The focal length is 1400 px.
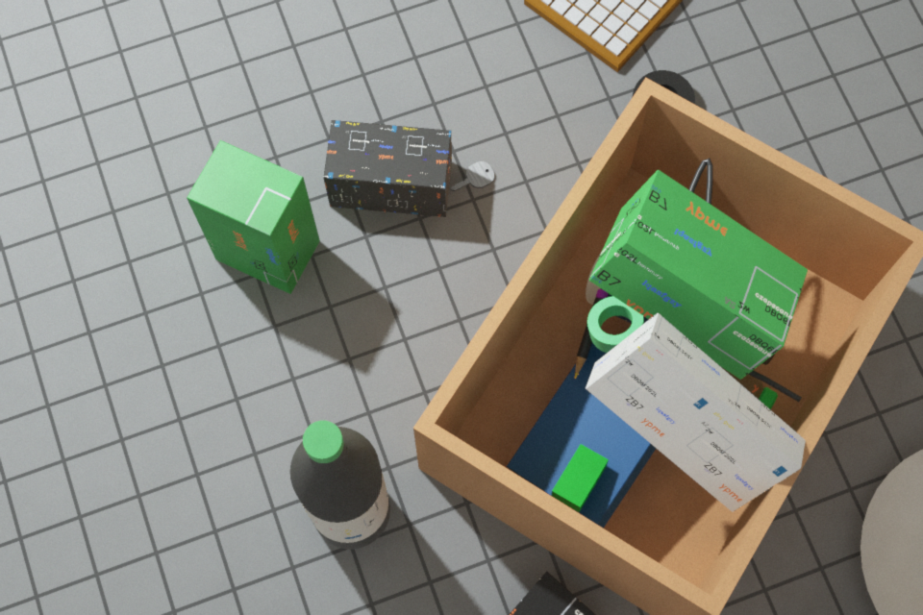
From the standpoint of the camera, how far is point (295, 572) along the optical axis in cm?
134.0

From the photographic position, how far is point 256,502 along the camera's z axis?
4.466ft

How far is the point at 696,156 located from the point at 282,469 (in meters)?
0.506

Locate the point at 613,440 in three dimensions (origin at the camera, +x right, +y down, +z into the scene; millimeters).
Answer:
(142, 124, 1307)

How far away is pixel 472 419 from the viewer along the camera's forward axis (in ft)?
4.542

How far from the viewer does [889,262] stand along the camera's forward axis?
4.345 feet

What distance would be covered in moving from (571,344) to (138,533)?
46.2 centimetres

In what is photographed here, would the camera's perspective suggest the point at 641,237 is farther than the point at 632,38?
No

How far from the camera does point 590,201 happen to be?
4.387ft

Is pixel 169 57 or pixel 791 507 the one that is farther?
pixel 169 57

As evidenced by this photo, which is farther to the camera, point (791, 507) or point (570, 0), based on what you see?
point (570, 0)

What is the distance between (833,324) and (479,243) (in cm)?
36.7

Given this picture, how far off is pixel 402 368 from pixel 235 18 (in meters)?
0.438

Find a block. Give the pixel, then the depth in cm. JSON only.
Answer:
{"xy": [579, 478], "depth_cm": 127.8}

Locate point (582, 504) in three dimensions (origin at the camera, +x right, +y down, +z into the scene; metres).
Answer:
(0.109, 0.178, 1.268)

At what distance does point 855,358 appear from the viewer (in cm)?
123.1

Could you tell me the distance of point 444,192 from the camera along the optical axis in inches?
54.87

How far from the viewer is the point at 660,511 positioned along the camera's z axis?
1.356 m
